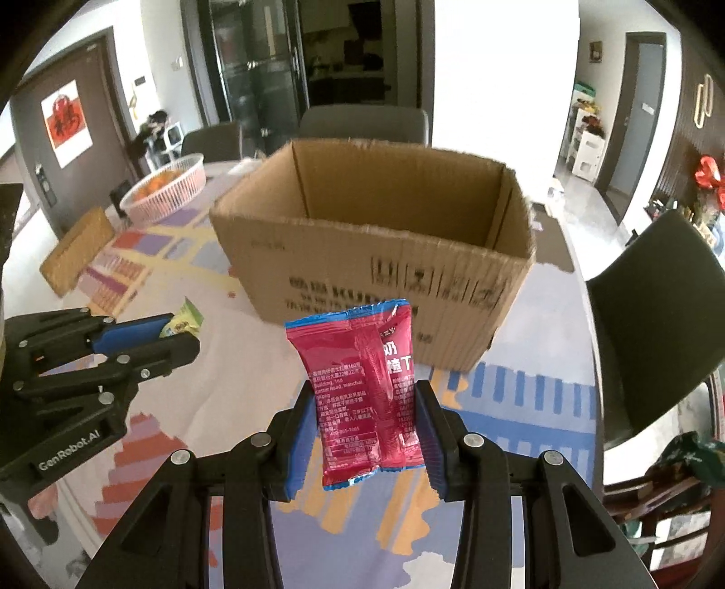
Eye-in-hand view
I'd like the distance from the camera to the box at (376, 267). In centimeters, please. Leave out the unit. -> 16.9
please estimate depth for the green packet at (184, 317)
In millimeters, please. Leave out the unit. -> 127
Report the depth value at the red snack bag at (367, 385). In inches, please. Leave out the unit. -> 4.1
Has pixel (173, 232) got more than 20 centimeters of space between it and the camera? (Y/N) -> Y
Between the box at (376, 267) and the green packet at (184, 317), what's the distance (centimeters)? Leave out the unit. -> 11.6
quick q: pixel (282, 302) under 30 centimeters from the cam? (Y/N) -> Y
